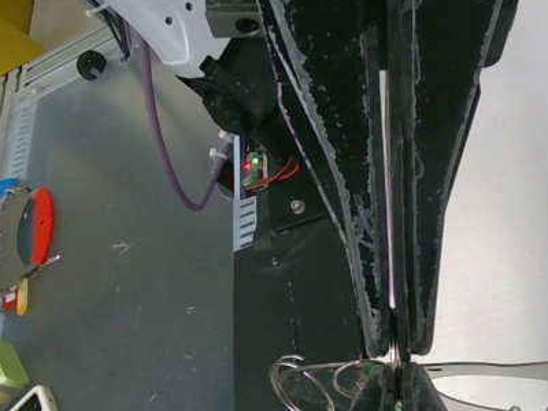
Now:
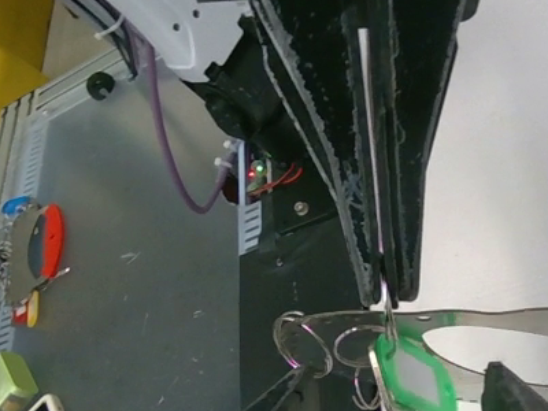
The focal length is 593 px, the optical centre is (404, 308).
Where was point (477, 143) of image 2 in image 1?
[478, 147]
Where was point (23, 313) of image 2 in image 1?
[13, 299]
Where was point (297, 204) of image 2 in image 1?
[294, 202]
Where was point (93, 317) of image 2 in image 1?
[85, 307]
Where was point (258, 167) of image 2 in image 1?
[254, 160]
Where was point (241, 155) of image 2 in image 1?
[237, 148]
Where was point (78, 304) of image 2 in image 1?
[69, 294]
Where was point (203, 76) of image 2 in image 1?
[198, 71]
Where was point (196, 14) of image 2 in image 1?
[189, 6]
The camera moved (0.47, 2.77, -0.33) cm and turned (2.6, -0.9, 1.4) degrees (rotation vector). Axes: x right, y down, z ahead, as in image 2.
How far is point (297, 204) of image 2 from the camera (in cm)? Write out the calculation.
In image 1: (294, 202)
Lens distortion: small
Without the rotation = (294, 202) rotated by (-2.6, 0.9, -1.4) degrees = (302, 232)
Shift in y = 232 - 204 = 28 px
Pixels from centre = 232 - 308 = -76 px
Depth = (focal length × move down - pixels from centre × move ahead) / shift = (593 × 2.77 - (-76) × (-0.33)) / 28 = (1642.61 - 25.08) / 28 = 1617.53 / 28 = 57.8 cm
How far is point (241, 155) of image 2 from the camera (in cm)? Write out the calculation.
In image 1: (237, 148)
Lens distortion: small
Without the rotation = (237, 148) rotated by (-2.6, 0.9, -1.4) degrees = (245, 181)
Shift in y = 181 - 155 = 26 px
Pixels from centre = 181 - 308 = -127 px
Depth = (focal length × move down - pixels from centre × move ahead) / shift = (593 × 2.77 - (-127) × (-0.33)) / 26 = (1642.61 - 41.91) / 26 = 1600.7 / 26 = 61.6 cm
